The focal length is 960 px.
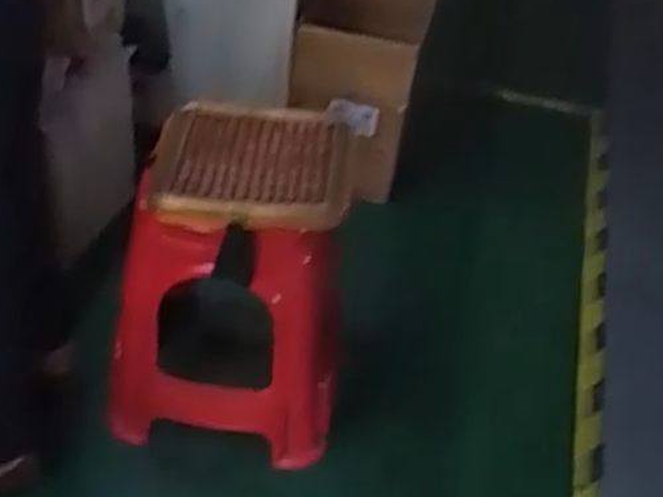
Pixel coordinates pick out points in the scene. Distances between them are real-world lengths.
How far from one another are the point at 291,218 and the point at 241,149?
0.735 feet

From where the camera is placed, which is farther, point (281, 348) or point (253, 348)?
point (253, 348)

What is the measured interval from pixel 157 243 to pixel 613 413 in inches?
39.20

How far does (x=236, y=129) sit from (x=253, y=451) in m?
0.591

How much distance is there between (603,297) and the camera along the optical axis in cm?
213.1

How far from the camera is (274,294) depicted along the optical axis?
1.532 metres

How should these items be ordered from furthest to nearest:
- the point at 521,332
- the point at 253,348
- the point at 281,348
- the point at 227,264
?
1. the point at 521,332
2. the point at 253,348
3. the point at 281,348
4. the point at 227,264

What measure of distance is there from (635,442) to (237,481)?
792mm

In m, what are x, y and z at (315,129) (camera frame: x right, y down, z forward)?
(-0.027, -0.187, 1.536)

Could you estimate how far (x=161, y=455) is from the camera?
1722mm

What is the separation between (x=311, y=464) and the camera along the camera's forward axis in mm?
1675

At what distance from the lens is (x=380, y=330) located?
2.152 m

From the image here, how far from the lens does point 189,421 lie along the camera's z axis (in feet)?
5.322

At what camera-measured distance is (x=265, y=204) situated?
1.369m

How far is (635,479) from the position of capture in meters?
1.851

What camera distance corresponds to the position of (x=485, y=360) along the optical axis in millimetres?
2134

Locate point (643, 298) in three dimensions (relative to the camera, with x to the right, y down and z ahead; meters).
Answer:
(0.662, 0.109, 2.127)

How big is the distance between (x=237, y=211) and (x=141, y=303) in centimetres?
26.9

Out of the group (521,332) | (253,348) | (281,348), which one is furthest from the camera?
(521,332)

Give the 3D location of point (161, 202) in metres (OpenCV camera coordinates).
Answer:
(-0.248, -0.067, 1.385)

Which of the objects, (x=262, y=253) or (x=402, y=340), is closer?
(x=262, y=253)

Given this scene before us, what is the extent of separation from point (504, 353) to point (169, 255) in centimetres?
95.6

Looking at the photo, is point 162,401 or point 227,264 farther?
point 162,401
